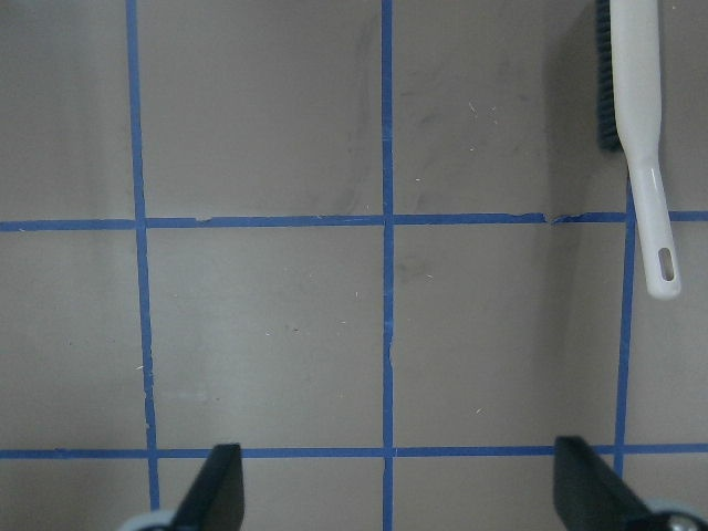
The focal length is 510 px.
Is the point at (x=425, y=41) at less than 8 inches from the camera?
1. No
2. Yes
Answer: 1. No
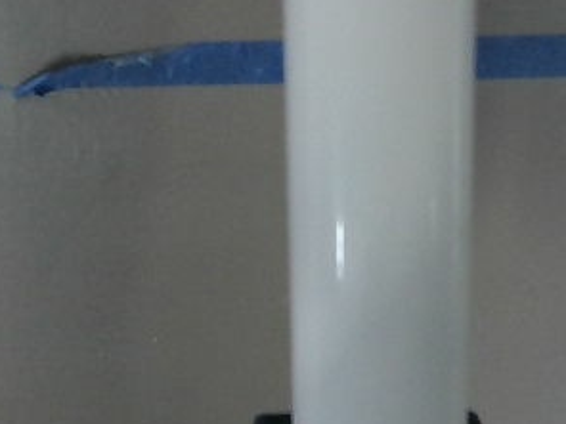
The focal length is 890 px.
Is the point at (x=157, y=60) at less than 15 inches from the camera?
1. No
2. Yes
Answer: 2. Yes
